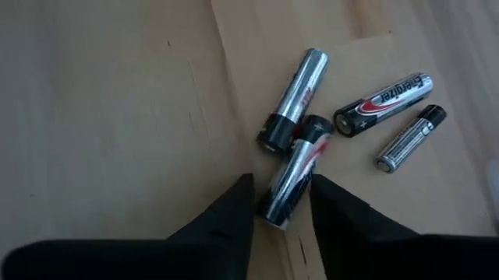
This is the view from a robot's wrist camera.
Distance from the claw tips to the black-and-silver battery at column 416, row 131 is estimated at 7 centimeters.
